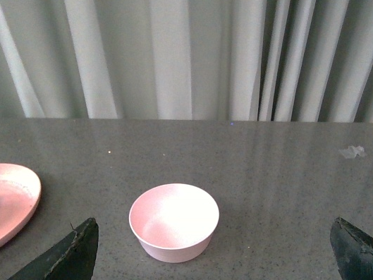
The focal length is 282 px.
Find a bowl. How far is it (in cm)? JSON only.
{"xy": [174, 221], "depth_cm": 42.5}
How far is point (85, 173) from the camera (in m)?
0.54
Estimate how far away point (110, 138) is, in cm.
65.2
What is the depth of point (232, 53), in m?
0.63
